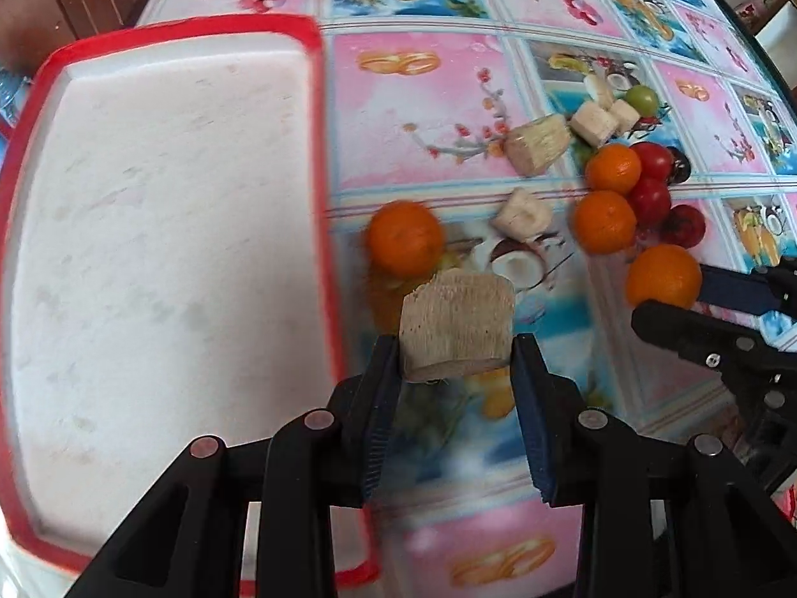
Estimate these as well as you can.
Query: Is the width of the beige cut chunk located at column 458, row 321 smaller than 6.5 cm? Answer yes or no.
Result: yes
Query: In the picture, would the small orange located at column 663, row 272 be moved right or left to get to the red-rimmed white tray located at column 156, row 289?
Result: left
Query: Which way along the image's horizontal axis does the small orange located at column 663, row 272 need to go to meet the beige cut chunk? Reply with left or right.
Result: left
